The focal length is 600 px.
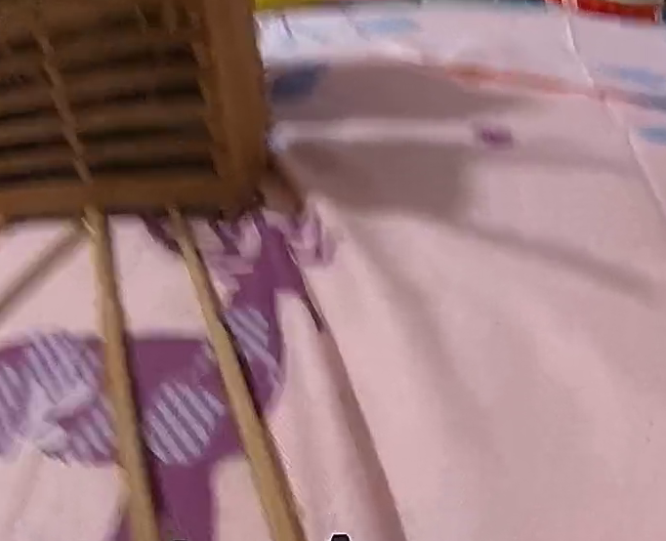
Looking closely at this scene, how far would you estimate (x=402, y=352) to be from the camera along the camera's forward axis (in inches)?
7.34

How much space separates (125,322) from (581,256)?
176mm

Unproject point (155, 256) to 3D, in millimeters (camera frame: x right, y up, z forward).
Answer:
(-74, 7, 246)

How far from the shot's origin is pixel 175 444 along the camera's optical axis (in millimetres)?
164

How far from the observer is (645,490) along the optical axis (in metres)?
0.14

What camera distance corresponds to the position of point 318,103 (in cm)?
35.5

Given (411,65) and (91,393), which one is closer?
(91,393)

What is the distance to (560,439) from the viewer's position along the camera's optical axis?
0.16 m

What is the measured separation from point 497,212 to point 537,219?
0.057 ft

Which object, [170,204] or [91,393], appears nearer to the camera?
[91,393]

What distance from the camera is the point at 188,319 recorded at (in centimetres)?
20.8

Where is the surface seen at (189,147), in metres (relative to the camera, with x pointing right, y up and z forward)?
(-0.059, 0.054, 0.248)

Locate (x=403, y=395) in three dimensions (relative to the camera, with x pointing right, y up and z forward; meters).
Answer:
(0.021, -0.036, 0.173)

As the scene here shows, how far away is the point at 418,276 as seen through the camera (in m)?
0.22

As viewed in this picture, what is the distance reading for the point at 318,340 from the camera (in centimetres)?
19.3

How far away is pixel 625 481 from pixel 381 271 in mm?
112

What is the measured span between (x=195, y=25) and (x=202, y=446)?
15.7 cm

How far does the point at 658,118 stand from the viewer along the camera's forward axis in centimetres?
33.9

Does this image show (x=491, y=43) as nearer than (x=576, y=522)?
No

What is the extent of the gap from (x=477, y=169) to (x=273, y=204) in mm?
97

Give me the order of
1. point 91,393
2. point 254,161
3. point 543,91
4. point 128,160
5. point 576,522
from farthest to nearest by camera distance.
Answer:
point 543,91 > point 254,161 > point 128,160 > point 91,393 > point 576,522

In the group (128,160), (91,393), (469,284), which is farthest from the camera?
(128,160)

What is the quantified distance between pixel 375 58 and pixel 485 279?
256mm
